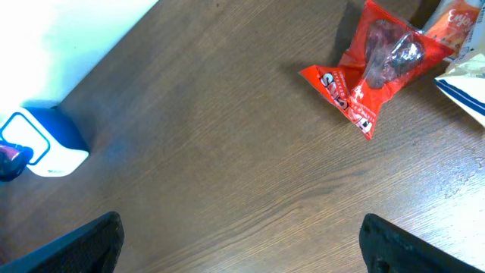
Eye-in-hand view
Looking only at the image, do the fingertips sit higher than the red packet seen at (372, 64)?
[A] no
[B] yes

[A] no

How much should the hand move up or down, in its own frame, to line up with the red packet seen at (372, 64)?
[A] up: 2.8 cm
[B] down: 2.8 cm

[A] up: 2.8 cm

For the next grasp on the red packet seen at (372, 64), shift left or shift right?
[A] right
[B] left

[A] right

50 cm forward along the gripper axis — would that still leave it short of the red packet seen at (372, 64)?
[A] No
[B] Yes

[A] No

